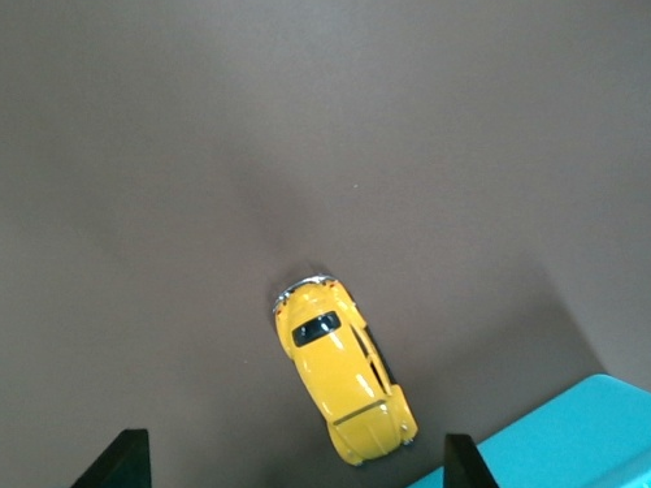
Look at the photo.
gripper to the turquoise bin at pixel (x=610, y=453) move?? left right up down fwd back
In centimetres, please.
The displacement from the fingertips to the turquoise bin at pixel (x=610, y=453) in the end-effector frame is 13.2 centimeters right, 3.0 centimeters down and 5.0 centimeters forward.
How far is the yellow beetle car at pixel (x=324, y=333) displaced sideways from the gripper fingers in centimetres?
The lateral move that lines the hand up with the yellow beetle car at pixel (x=324, y=333) is 0.6 centimeters right.
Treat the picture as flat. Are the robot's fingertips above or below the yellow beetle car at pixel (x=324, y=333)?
The robot's fingertips appear below the yellow beetle car at pixel (x=324, y=333) in the picture.
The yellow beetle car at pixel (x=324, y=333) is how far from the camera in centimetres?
The distance from the camera to the yellow beetle car at pixel (x=324, y=333) is 26.1 centimeters.
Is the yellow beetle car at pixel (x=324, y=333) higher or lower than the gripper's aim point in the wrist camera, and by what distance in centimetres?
To line the gripper up with the yellow beetle car at pixel (x=324, y=333) in its own frame, it must move 1.1 centimeters up.
